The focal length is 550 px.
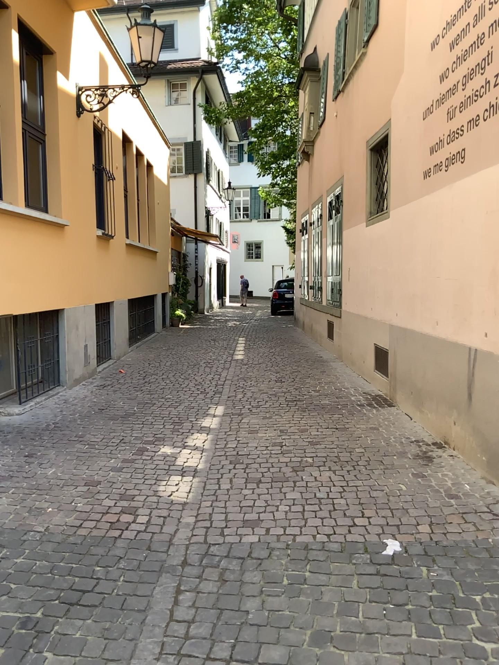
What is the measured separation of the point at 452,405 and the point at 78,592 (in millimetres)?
3192

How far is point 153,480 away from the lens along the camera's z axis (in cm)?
405

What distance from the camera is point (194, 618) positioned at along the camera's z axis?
2451 mm

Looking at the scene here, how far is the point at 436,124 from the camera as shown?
185 inches

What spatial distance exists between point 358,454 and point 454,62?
3.21 m

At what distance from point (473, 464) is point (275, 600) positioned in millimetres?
2263

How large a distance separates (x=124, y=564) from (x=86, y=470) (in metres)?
1.44

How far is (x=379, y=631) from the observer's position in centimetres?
233

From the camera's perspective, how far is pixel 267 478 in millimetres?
4102

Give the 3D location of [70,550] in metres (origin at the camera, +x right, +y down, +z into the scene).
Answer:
(-0.98, 1.20, 3.01)

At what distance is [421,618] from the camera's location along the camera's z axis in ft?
7.91

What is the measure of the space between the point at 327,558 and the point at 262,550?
0.36 m

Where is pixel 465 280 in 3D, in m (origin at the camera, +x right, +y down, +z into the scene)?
(1.67, -0.39, 4.31)

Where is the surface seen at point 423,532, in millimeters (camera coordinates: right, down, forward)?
(991, 1157, 3170)

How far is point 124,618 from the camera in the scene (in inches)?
96.1

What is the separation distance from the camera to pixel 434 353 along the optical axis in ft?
16.0

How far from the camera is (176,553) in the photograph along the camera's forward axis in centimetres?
302
